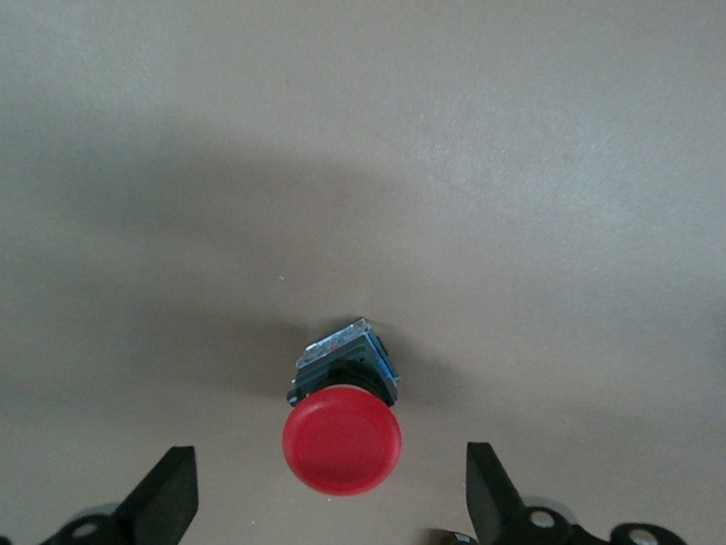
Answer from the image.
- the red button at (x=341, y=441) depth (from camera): 149 mm
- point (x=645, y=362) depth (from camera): 225 mm
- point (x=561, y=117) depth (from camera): 202 mm
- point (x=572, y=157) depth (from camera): 205 mm
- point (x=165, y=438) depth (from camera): 234 mm
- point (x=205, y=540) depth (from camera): 246 mm
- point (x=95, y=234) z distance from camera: 212 mm
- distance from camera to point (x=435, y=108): 201 mm
